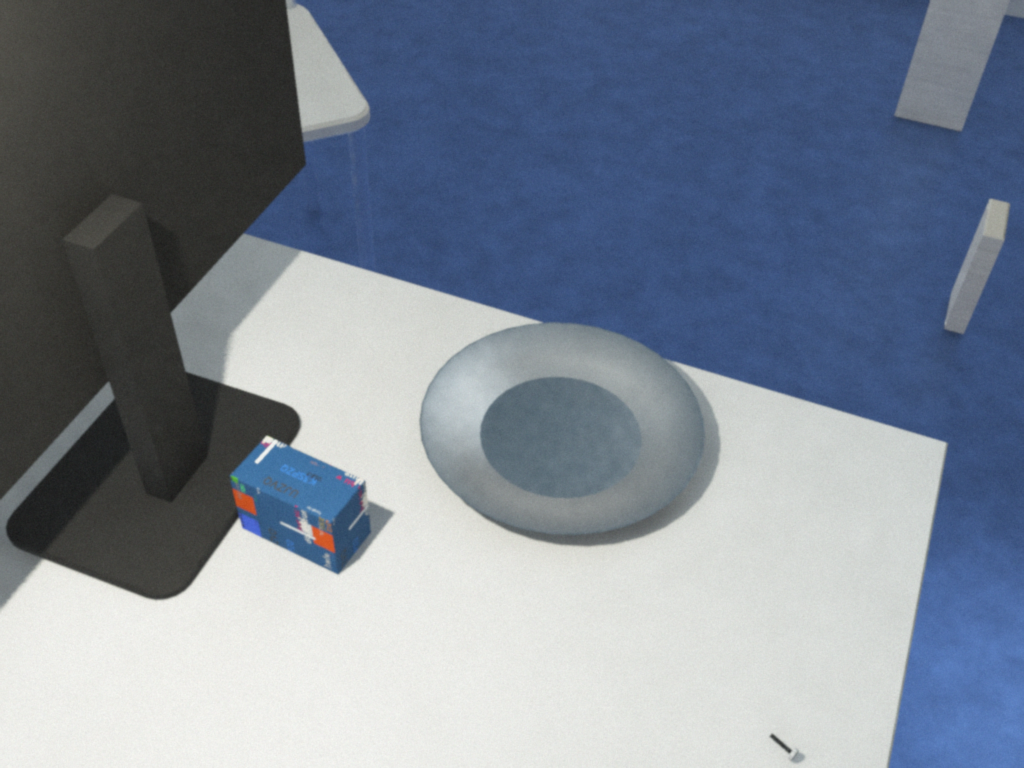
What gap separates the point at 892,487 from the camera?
97.9 cm

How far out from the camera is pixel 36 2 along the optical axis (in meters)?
0.664

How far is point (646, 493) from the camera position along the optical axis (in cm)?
94.8

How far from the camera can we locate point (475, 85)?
276.0 centimetres

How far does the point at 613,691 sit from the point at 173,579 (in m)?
0.353

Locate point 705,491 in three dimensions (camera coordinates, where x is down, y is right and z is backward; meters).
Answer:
(0.093, 0.167, -0.970)

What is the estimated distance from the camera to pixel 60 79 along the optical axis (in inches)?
27.64

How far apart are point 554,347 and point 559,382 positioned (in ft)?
0.124

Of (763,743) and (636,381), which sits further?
(636,381)

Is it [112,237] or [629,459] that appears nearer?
[112,237]

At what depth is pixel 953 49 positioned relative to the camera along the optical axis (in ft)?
8.368

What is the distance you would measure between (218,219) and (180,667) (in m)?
0.359

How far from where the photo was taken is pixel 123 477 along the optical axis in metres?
0.950

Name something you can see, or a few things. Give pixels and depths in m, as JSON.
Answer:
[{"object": "plate", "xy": [562, 428], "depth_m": 1.011}]

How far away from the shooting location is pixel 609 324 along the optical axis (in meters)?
2.170

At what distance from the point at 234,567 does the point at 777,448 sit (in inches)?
18.98

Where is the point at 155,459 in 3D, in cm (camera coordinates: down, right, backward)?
(6.0, -28.4, -89.4)
